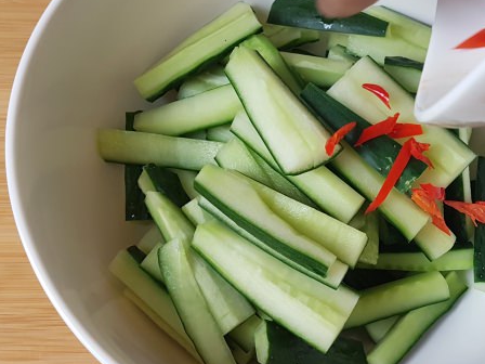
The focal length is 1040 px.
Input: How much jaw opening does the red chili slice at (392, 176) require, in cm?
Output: Approximately 0.3 cm
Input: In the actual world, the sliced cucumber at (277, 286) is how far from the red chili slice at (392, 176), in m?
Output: Approximately 0.048 m
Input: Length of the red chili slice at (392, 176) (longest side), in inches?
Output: Approximately 1.0 in
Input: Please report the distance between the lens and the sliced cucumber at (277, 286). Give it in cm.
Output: Approximately 30.7 cm
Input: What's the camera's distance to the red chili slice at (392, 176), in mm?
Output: Approximately 315 mm
